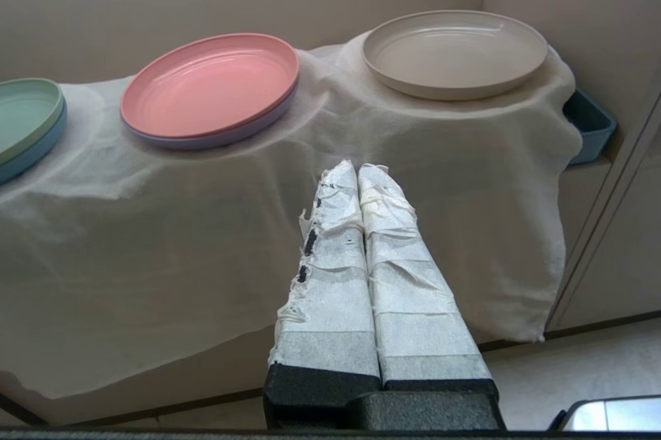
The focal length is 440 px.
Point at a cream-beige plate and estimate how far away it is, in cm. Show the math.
Position in the image: (445, 54)
Edges: (363, 55), (546, 55)
Span in the image = 546 − 363 = 183 px
Physical span ≈ 19.7 cm
Depth = focal length × physical span / span in the image = 440 × 19.7 / 183 = 47.4 cm
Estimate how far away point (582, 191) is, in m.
0.493
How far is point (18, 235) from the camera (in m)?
0.408
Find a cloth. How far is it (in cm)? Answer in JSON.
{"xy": [87, 274], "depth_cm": 41.4}
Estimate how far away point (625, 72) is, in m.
0.426
